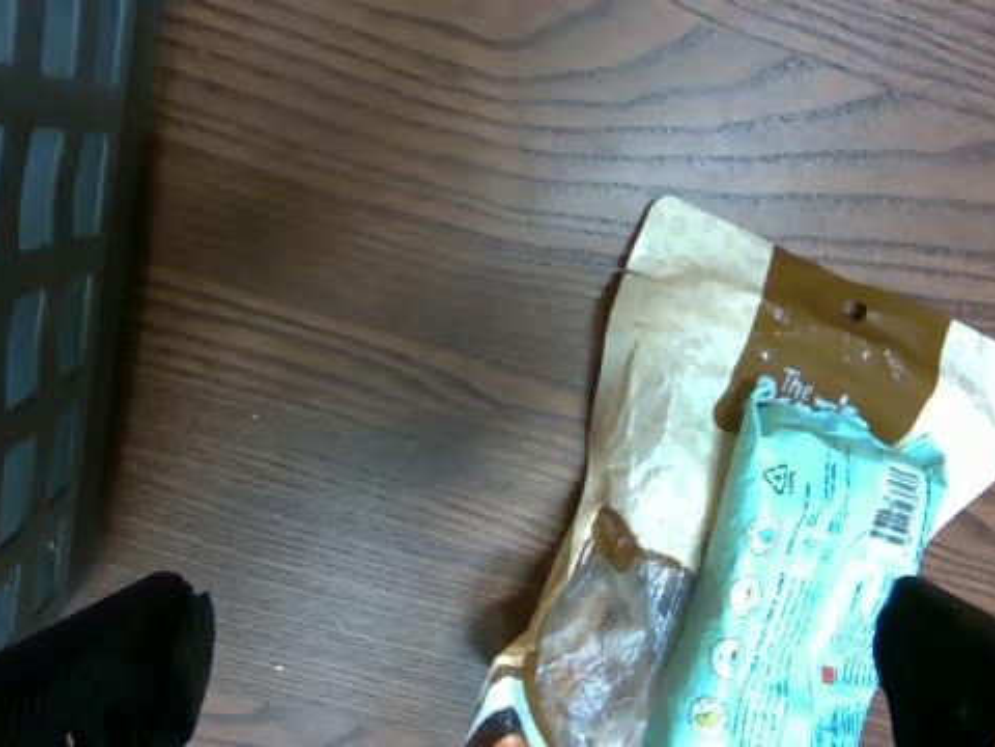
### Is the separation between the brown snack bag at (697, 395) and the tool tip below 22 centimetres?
Yes.

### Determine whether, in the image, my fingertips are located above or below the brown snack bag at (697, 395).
Below.

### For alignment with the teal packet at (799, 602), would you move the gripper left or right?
Right.

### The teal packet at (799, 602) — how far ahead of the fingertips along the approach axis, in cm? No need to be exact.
8 centimetres.

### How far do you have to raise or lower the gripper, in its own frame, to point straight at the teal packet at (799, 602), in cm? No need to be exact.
8 centimetres down.

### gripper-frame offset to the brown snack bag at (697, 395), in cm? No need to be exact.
6 centimetres to the right, 3 centimetres down and 12 centimetres forward.

